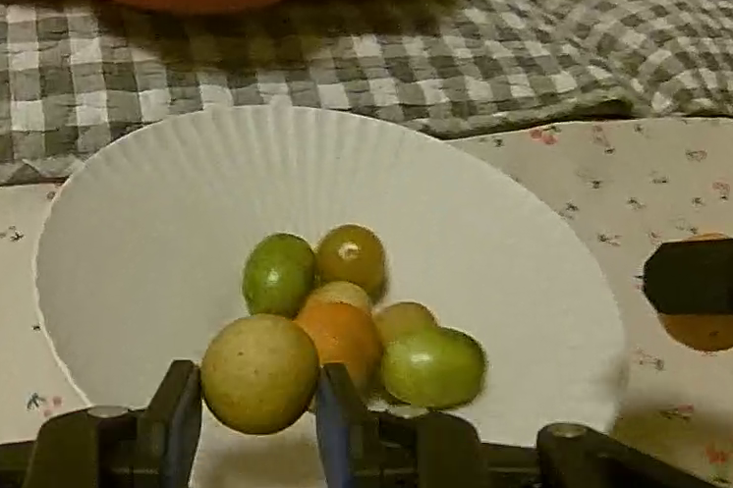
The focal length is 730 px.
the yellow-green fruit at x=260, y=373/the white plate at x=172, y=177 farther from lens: the white plate
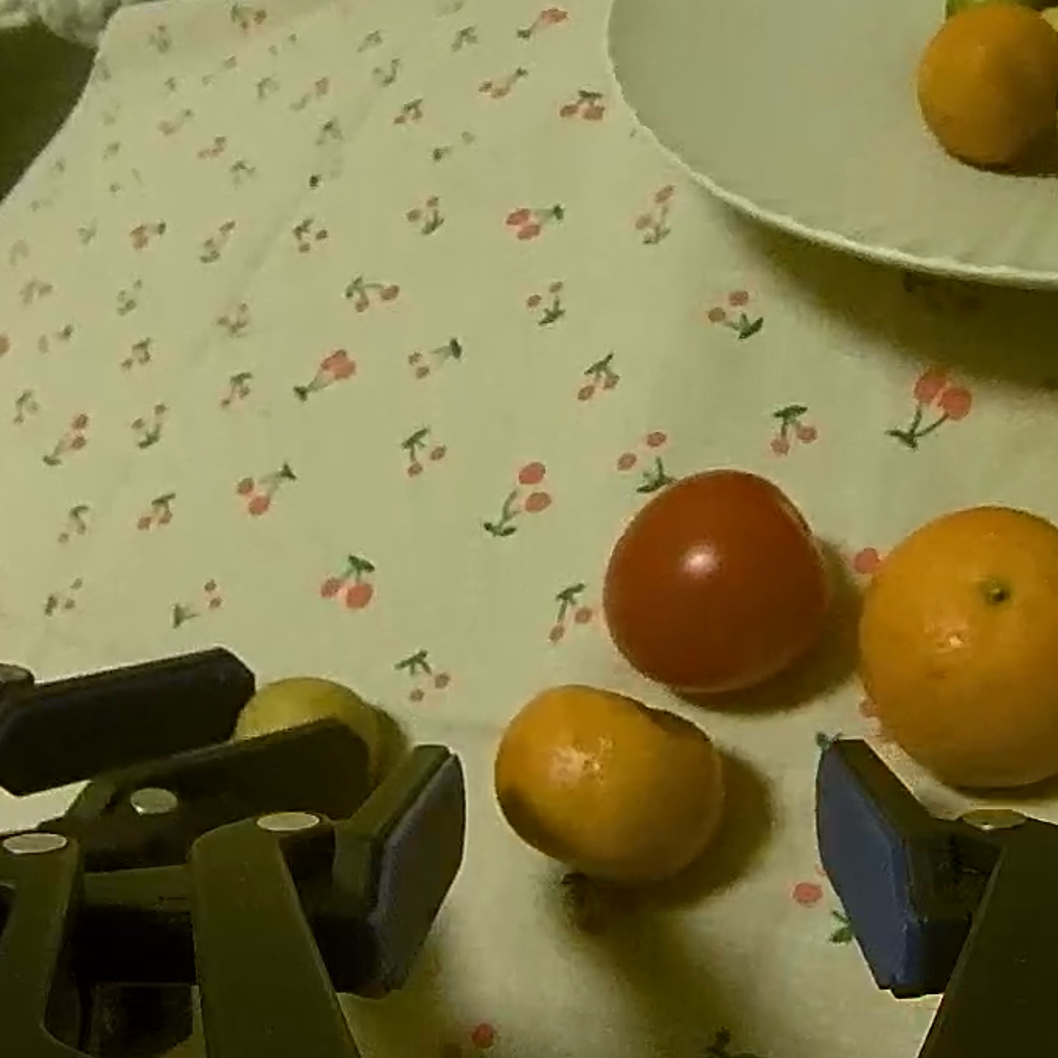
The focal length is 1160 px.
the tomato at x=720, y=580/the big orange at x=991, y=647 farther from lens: the tomato
